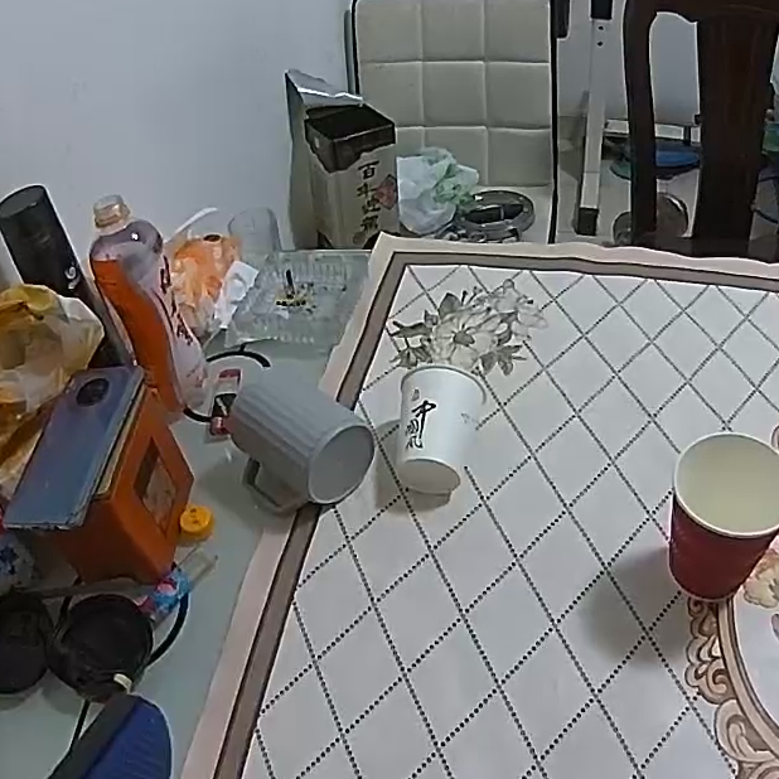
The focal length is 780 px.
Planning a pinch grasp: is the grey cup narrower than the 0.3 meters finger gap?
yes
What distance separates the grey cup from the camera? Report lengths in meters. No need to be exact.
around 0.59 meters
